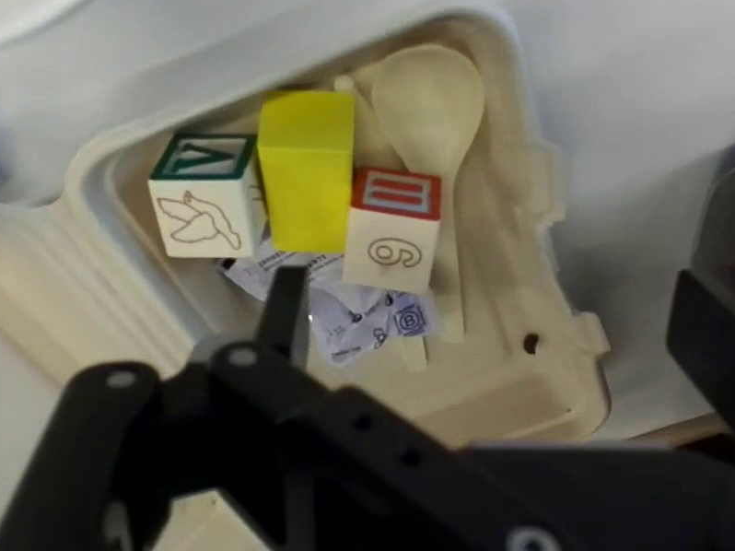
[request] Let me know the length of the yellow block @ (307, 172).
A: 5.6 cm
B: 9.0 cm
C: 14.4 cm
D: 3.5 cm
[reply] A
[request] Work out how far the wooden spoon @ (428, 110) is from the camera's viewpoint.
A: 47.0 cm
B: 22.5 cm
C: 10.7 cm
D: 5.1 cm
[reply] B
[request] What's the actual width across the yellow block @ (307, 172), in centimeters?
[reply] 2.9 cm
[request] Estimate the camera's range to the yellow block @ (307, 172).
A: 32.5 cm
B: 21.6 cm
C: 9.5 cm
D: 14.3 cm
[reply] B
